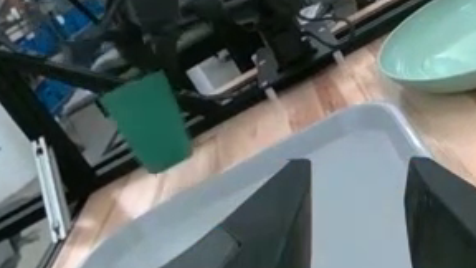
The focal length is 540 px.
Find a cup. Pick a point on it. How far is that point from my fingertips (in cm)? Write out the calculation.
Where the fingertips would meet: pixel (360, 181), depth: about 10.9 cm
Cup: pixel (156, 123), depth: about 68.1 cm
Ahead = object depth - fingertip depth = 68.1 - 10.9 = 57.2 cm
Right of the fingertips: about -20.4 cm
Down from the fingertips: about 2.3 cm
Total distance = sqrt(ahead^2 + right^2 + down^2) = sqrt(57.2^2 + (-20.4)^2 + 2.3^2) = 60.8 cm
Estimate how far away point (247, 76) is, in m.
0.930
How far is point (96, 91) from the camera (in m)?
0.803
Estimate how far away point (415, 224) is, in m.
0.094
